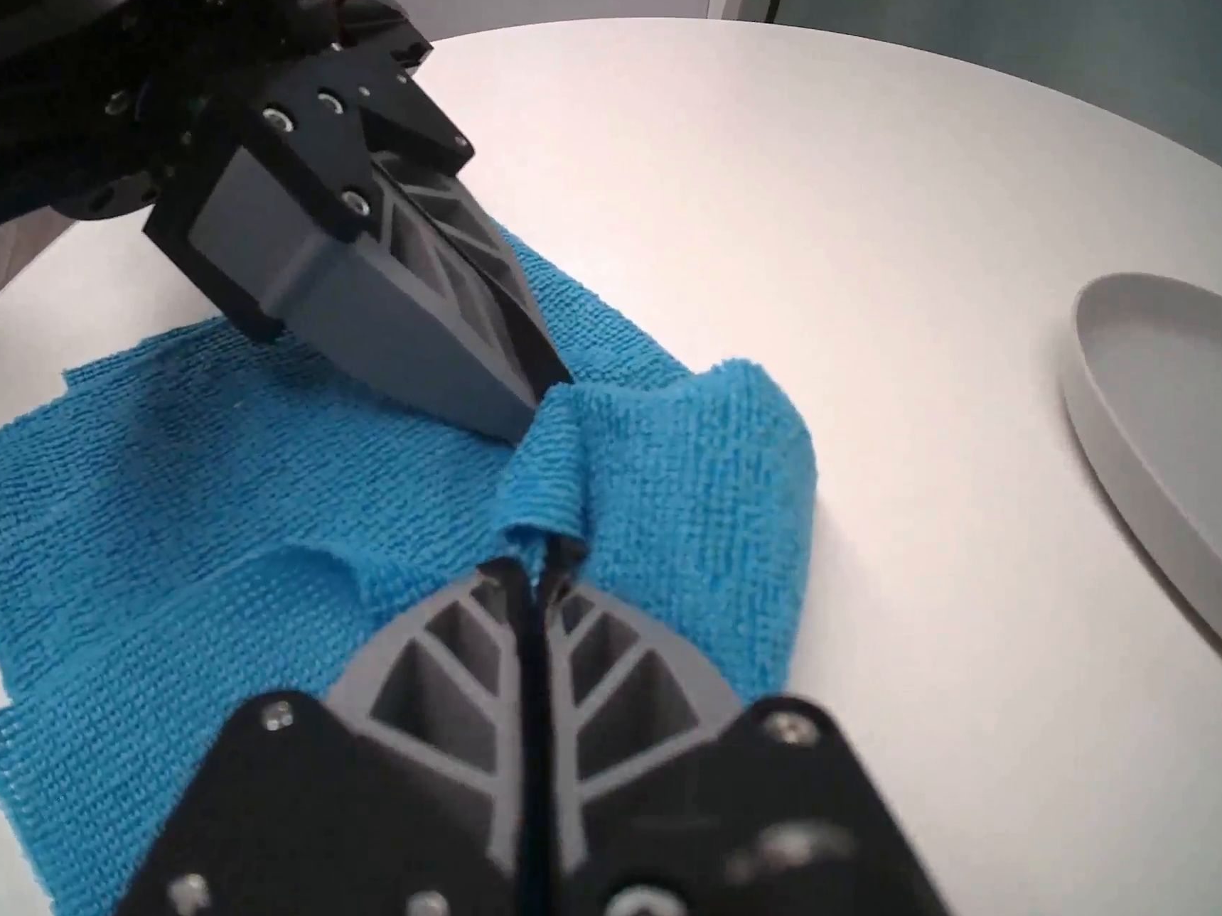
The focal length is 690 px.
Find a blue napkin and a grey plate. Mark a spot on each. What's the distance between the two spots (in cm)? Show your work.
Blue napkin: pixel (188, 540), depth: about 11.9 cm
Grey plate: pixel (1174, 418), depth: about 18.8 cm
Offset in the image plane: about 26.5 cm
Depth offset = 18.8 - 11.9 = 6.9 cm
Distance = sqrt(offset in the image plane^2 + depth offset^2) = sqrt(26.5^2 + 6.9^2) = 27.4 cm
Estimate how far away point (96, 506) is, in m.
0.121
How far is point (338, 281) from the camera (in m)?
0.120
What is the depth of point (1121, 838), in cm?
9.7
